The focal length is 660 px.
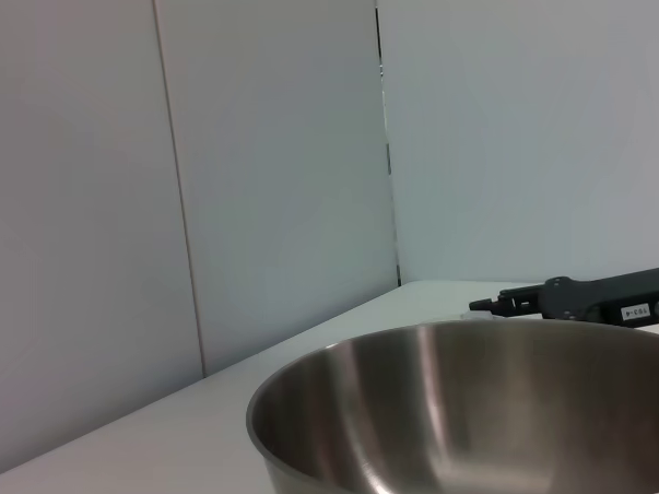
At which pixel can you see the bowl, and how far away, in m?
(470, 425), 0.400 m

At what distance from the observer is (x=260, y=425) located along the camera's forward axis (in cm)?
30.3

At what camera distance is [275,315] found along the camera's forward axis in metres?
0.732

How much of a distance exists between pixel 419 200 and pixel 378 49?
0.216 meters

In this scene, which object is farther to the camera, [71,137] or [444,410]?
[71,137]

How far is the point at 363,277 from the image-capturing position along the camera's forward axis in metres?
0.882

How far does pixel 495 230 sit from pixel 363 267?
182mm

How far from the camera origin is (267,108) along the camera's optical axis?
725mm

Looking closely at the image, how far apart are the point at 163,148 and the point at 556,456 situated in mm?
417

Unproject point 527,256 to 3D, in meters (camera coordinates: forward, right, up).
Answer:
(0.873, 0.257, -0.012)

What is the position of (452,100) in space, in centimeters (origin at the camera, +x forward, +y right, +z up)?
(89.0, 16.4, 19.5)

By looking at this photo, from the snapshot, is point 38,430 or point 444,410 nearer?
point 444,410

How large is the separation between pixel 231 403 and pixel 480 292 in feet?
1.333

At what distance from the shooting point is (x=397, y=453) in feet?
1.288

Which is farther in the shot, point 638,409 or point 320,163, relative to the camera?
point 320,163

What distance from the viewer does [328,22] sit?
0.826m

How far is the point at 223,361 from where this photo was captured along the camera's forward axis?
2.187ft

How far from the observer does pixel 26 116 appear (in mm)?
504
